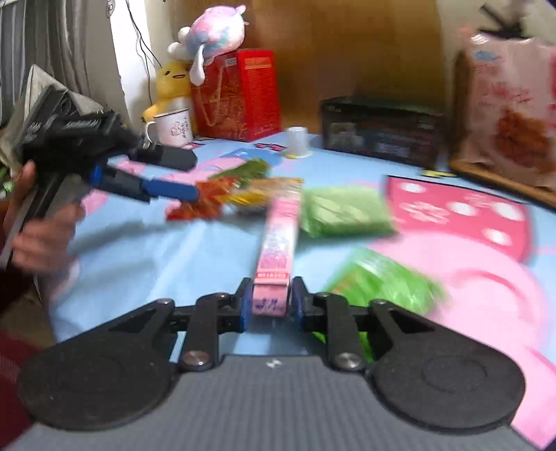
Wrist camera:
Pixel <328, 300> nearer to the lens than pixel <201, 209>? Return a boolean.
True
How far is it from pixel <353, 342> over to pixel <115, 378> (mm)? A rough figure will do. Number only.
62
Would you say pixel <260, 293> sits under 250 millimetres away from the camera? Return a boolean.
True
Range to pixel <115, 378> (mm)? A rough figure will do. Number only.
42
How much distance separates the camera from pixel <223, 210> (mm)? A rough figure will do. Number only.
280
